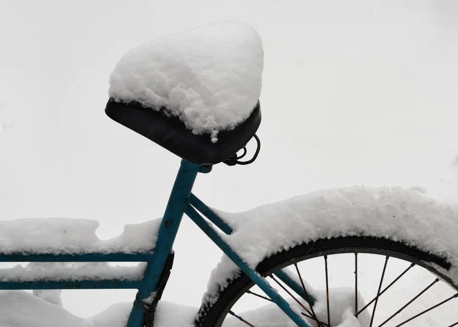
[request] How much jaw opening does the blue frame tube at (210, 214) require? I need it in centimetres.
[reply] 1.6 cm
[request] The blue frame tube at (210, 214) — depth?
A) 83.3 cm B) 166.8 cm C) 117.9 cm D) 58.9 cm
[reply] C
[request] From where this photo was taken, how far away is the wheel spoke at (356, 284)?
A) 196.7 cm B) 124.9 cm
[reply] B
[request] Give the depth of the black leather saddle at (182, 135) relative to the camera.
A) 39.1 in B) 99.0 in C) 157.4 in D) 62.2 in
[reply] A
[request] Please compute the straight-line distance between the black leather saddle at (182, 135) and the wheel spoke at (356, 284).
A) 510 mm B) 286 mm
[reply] A
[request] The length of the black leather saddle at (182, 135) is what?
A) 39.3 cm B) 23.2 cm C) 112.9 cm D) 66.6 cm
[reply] B
